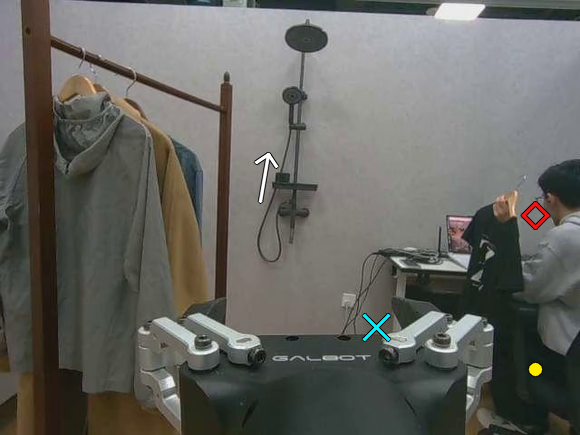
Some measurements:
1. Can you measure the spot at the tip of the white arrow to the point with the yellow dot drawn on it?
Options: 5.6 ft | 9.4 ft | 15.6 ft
5.6 ft
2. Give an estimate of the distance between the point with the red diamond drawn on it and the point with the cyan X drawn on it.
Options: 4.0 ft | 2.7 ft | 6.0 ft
4.0 ft
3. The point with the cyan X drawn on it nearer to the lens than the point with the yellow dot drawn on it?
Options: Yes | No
No
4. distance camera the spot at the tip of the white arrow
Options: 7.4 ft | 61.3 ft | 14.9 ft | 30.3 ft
7.4 ft
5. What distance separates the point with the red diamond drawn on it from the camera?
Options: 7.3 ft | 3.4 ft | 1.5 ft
7.3 ft
